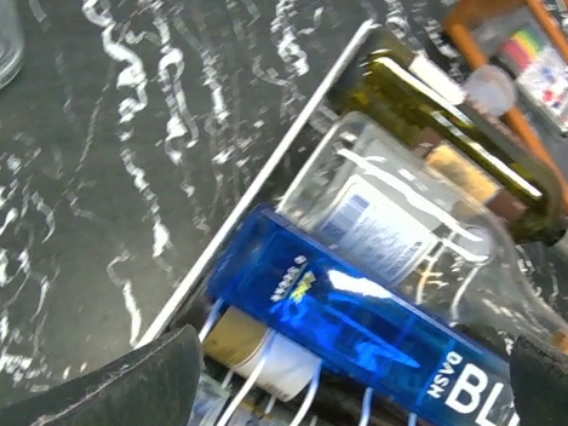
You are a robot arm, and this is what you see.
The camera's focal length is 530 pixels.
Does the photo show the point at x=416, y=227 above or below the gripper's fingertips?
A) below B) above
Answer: B) above
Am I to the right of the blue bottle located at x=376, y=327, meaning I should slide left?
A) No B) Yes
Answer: A) No
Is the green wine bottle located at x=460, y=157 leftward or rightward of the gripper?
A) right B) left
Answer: A) right
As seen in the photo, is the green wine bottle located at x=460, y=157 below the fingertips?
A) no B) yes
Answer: A) no
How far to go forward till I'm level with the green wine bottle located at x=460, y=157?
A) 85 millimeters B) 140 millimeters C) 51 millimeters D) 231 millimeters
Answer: D) 231 millimeters
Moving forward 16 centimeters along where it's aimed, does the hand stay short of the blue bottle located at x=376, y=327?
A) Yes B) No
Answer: B) No
